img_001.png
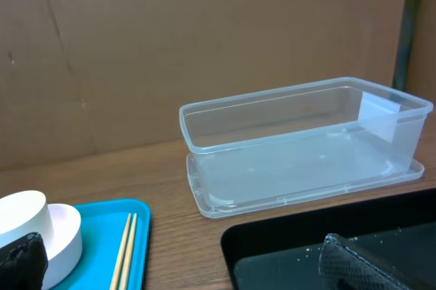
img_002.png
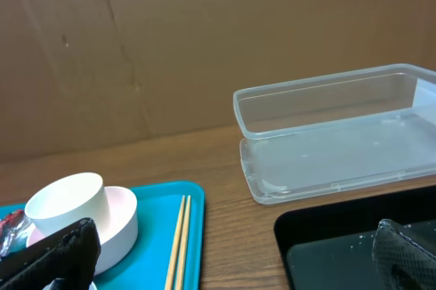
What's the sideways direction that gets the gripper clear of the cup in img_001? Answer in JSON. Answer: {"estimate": "right"}
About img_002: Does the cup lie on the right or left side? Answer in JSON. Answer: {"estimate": "left"}
